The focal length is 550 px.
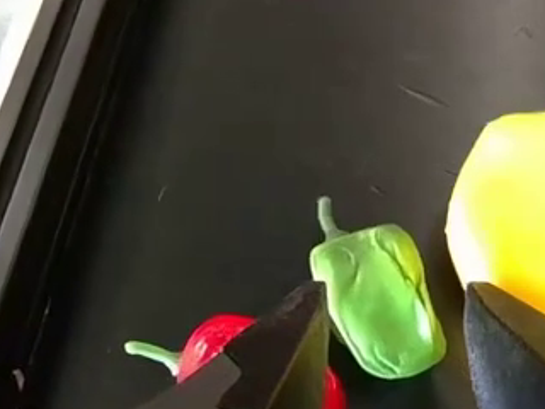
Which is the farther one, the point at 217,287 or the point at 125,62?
the point at 125,62

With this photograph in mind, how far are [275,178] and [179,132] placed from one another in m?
0.033

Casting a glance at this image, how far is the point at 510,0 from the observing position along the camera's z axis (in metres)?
0.161

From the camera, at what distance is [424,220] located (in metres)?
0.144

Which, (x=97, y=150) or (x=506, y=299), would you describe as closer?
(x=506, y=299)

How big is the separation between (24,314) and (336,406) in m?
0.082

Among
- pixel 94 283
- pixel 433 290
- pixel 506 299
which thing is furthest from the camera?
pixel 94 283

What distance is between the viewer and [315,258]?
0.126 m

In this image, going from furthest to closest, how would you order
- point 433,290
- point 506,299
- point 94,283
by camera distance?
point 94,283
point 433,290
point 506,299

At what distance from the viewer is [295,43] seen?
0.564 ft

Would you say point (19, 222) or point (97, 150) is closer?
point (19, 222)

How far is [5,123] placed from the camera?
0.155m

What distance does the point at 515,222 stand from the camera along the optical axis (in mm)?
103

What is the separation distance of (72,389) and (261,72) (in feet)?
0.336

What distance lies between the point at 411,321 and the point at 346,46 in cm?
8.9

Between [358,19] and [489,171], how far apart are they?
81 millimetres

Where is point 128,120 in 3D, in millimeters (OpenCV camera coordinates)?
(-42, -25, 173)

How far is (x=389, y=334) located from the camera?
118 mm

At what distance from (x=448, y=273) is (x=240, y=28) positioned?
100 mm

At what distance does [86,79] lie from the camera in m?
0.163

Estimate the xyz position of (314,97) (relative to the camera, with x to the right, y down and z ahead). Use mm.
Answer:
(13, -31, 164)

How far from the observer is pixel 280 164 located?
15.9 centimetres

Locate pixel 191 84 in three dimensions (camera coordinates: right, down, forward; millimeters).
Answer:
(-24, -37, 174)
